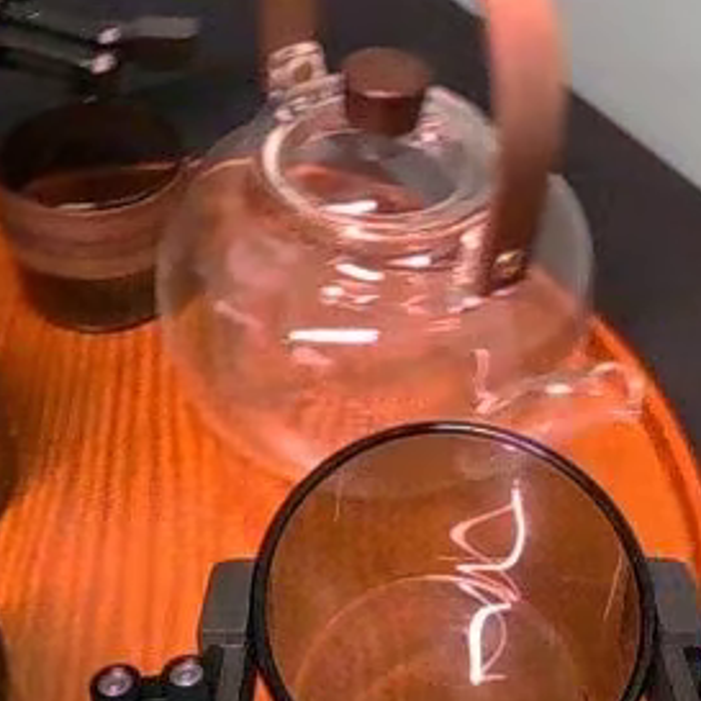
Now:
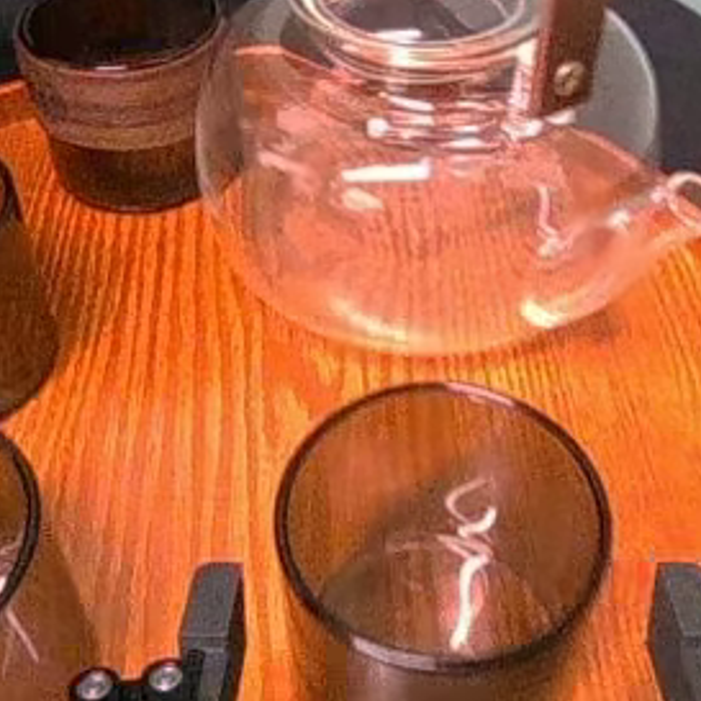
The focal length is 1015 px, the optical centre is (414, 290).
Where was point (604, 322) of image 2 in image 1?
hidden
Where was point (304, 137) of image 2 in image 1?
[259, 293]
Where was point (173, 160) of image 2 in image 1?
[133, 286]
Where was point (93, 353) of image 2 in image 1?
[51, 478]
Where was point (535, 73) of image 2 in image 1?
[477, 254]
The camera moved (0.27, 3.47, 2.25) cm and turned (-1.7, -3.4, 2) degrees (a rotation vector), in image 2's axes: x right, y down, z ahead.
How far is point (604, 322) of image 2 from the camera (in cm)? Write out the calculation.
Match in image 1: hidden, so can't triangulate
Depth by eye ~ 31.8 cm
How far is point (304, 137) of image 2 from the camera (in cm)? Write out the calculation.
Match in image 1: (259, 293)
Lens distortion: small
With the camera's turn undone = (259, 293) rotated by (1.7, 3.4, -2) degrees = (320, 267)
Parallax in y = 267 - 137 = 130 px
Pixels from centre = 267 - 290 = -23 px
Depth = (focal length * move down - pixels from centre * move ahead) / parallax = (1015 * 3.47 - (-23) * 2.25) / 130 = (3522.05 - (-51.75)) / 130 = 3573.8 / 130 = 27.5 cm
